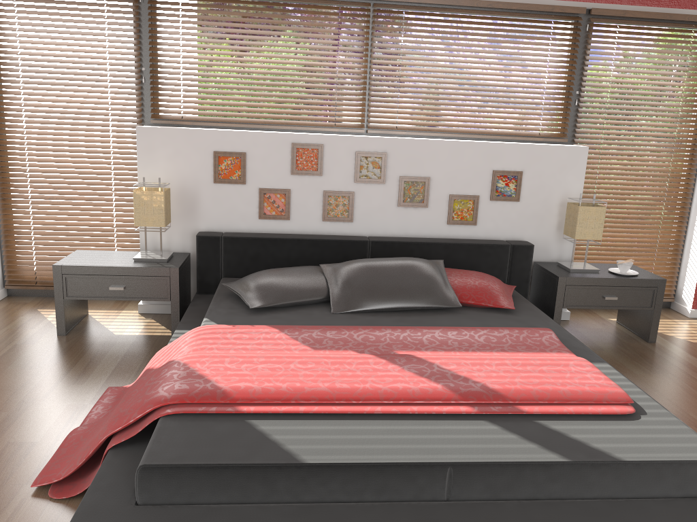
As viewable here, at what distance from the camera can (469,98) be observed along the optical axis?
4118mm

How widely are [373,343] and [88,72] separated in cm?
266

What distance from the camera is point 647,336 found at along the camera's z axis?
386 centimetres

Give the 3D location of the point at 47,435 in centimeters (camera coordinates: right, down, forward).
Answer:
(-122, 71, 245)

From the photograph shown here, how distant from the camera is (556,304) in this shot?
3736 mm

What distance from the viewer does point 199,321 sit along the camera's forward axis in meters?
3.31

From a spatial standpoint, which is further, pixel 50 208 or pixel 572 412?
pixel 50 208

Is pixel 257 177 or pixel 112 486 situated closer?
pixel 112 486

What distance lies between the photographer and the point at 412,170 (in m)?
3.91

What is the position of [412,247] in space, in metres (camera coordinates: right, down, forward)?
(0.41, -0.08, 3.83)

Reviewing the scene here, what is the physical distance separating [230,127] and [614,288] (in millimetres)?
2680

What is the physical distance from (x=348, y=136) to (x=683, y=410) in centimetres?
240

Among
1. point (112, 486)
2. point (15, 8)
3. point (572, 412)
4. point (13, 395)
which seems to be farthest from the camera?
point (15, 8)

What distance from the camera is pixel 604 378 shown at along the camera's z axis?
2380 mm

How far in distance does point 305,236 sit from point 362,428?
1961 mm

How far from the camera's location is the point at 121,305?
4.10 metres

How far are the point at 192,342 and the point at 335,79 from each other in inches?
85.8

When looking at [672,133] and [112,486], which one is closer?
[112,486]

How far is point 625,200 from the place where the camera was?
4.39 meters

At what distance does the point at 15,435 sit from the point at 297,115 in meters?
2.57

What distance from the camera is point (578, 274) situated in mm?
3785

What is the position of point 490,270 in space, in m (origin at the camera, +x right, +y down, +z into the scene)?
(0.92, 0.06, 3.92)

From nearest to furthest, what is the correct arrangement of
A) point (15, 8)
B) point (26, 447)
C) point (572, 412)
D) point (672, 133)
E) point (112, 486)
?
1. point (112, 486)
2. point (572, 412)
3. point (26, 447)
4. point (15, 8)
5. point (672, 133)
